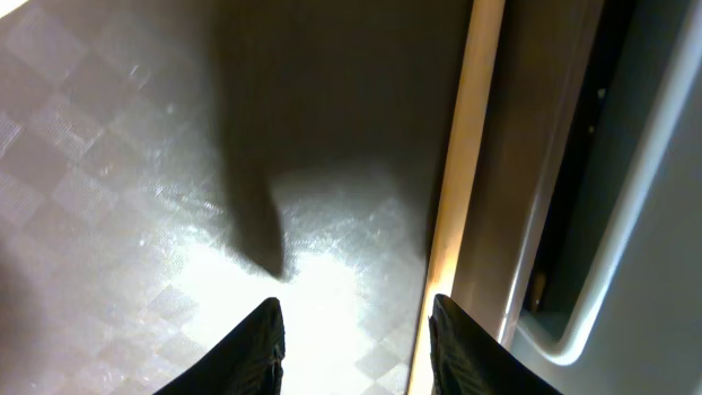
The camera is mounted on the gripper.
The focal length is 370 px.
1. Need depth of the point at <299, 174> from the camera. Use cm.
roughly 10 cm
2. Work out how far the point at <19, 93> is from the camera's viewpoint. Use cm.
roughly 8 cm
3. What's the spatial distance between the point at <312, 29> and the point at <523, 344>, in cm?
roughly 10 cm
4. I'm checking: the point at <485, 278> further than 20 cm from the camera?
nope
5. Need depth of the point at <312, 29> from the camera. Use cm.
roughly 8 cm
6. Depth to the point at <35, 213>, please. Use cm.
roughly 9 cm
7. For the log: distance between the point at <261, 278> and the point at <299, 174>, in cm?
roughly 3 cm
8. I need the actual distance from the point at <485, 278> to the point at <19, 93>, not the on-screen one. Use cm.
roughly 13 cm
